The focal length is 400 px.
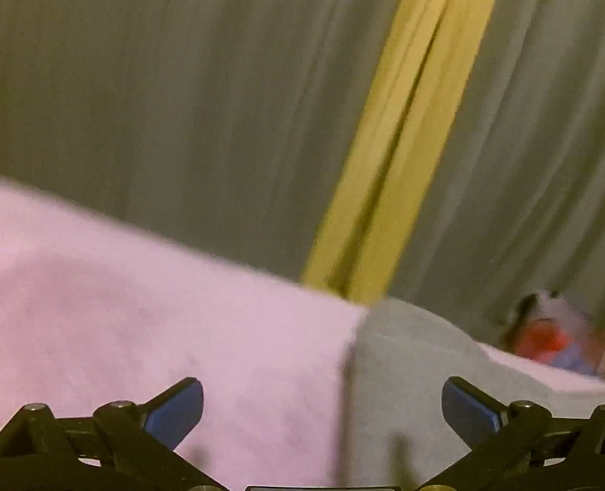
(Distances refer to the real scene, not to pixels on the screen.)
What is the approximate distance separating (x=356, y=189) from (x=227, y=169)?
34.5 cm

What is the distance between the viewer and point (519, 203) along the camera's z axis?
101.2 centimetres

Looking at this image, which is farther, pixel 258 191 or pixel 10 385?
pixel 258 191

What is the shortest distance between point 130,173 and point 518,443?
1.154 meters

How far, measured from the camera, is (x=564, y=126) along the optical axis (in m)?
0.894

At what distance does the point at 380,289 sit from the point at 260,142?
521mm

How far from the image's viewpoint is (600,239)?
3.414 feet

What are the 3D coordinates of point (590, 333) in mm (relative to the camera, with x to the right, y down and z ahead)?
(949, 265, 1019)

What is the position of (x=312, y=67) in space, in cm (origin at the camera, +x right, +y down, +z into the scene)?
(2.1, -44.6, 91.2)

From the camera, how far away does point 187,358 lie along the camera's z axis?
0.261m

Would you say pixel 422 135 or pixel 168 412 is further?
pixel 422 135

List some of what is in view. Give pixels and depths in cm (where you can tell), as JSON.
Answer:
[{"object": "pink blanket", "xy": [109, 317], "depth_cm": 27.0}, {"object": "grey pants", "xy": [405, 391]}, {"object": "yellow strip", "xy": [405, 148], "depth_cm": 97.8}]

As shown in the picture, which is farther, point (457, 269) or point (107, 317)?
point (457, 269)

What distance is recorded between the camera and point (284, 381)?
10.59 inches

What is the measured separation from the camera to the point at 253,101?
95.6 centimetres

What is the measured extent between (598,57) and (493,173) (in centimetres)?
50.0

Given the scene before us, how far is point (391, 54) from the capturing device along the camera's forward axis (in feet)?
2.893

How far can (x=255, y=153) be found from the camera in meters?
1.010
